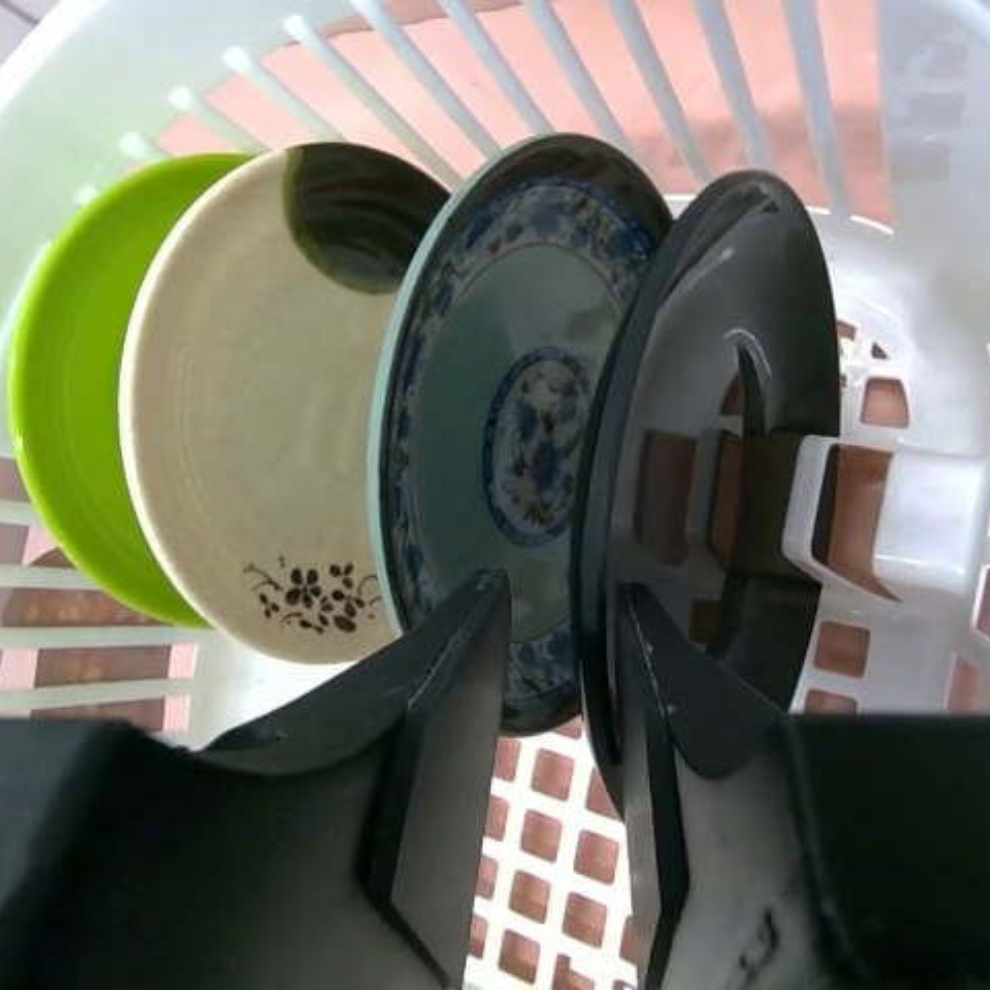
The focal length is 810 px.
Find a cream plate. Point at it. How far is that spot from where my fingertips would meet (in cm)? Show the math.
Where the fingertips would meet: at (556, 593), depth ≈ 14.9 cm
Cream plate: at (267, 298), depth ≈ 21.3 cm
Forward = object depth - fingertip depth = 21.3 - 14.9 = 6.4 cm
Right of the fingertips ≈ -7.9 cm
Down from the fingertips ≈ -7.1 cm
Total distance = √(forward² + right² + down²) = √(6.4² + (-7.9)² + (-7.1)²) = 12.4 cm
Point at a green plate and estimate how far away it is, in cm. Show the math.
Location: (79, 304)
Opposite edges: (99, 584), (136, 171)
Size in pixels = √((136 - 99)² + (584 - 171)²) = 415 px
True size ≈ 11.3 cm
Distance = focal length · true size / size in pixels = 810 · 11.3 / 415 = 22.1 cm
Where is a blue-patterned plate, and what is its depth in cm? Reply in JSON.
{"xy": [529, 269], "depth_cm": 19.7}
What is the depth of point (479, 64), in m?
0.221
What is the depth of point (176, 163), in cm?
22.6
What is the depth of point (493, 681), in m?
0.137
